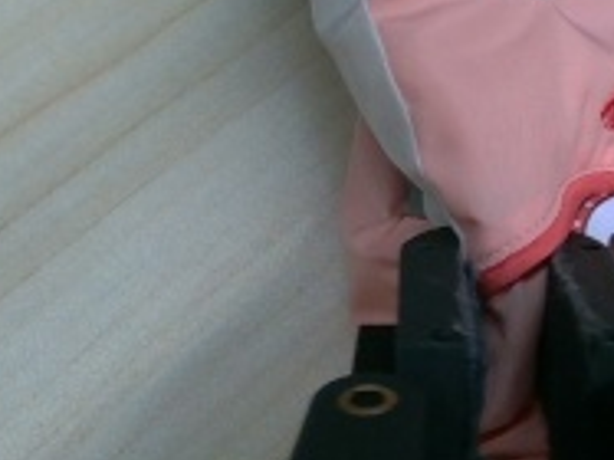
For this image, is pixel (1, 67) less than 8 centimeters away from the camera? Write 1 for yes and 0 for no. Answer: 0
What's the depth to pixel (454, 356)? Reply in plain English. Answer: I'd estimate 7.6 centimeters.
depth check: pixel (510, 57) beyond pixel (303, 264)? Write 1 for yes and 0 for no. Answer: 0
